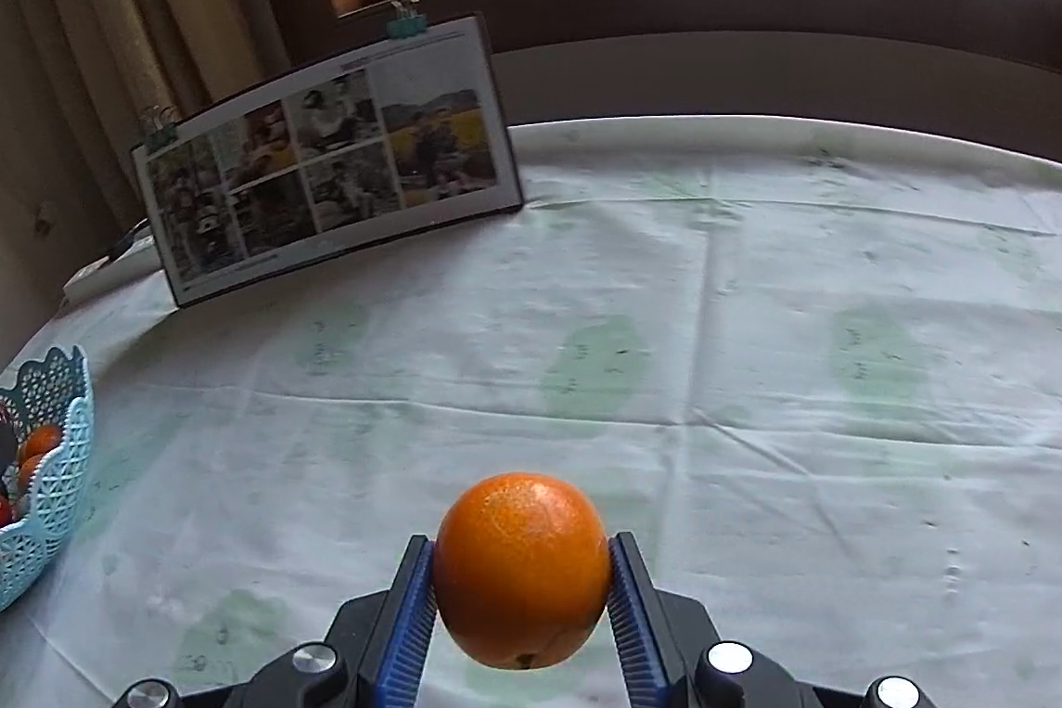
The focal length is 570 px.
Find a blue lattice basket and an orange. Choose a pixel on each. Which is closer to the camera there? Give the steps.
Blue lattice basket: pixel (55, 392), depth ≈ 29.4 cm
Orange: pixel (518, 547), depth ≈ 10.2 cm
Comparison: 10.2 < 29.4
Closer to the camera: orange
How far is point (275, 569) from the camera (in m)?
0.198
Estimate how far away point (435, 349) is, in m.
0.277
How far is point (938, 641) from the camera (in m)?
0.123
